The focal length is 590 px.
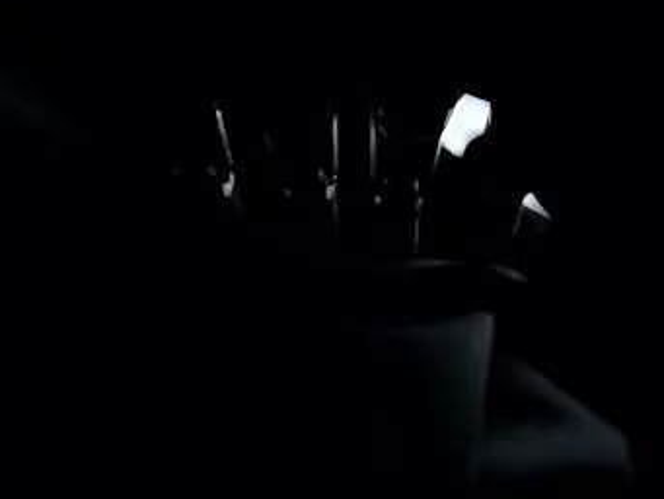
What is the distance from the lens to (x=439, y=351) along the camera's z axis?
62 mm

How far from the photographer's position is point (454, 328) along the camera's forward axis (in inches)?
2.47

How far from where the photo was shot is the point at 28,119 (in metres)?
0.09

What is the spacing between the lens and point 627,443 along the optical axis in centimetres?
5.6
